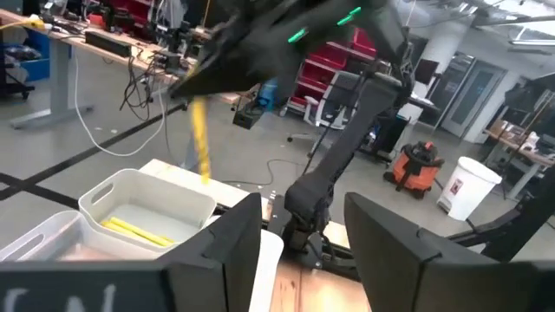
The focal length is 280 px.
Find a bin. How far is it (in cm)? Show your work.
Position in the image: (473, 180)
Edge pixels: (454, 218), (482, 165)
Span in the image = sqrt((482 - 454)^2 + (218 - 165)^2) = 60 px
Physical span: about 66.9 cm
Depth = focal length * physical span / span in the image = 280 * 66.9 / 60 = 312.2 cm
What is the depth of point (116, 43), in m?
1.705
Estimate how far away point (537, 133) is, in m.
4.166
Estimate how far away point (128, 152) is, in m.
2.216
